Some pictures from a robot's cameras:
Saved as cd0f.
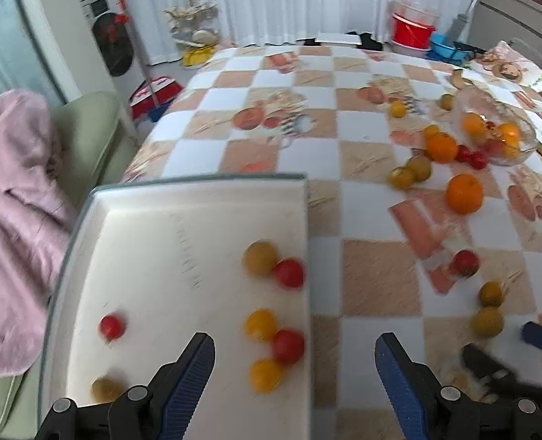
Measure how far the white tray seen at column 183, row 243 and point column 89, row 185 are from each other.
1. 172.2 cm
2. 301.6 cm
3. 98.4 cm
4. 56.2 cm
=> 4.
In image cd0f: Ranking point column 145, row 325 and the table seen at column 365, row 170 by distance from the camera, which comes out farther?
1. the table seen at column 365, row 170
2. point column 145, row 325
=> 1.
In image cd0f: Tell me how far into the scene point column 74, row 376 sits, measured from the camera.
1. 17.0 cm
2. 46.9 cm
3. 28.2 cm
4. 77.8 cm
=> 1.
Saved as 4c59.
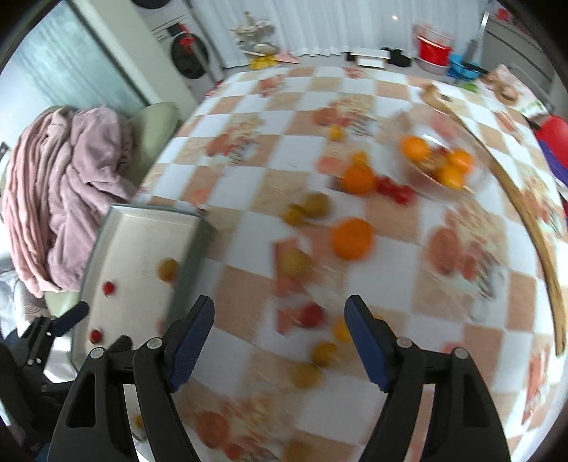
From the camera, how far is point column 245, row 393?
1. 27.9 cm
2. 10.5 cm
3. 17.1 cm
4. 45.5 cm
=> 3.
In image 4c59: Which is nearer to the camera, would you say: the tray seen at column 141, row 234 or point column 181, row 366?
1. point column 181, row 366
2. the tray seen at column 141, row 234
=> 1.
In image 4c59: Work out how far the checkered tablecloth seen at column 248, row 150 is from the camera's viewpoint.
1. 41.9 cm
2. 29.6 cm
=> 2.
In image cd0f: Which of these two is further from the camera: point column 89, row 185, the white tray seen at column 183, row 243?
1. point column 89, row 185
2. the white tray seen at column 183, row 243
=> 1.
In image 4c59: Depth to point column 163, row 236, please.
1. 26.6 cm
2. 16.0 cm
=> 1.
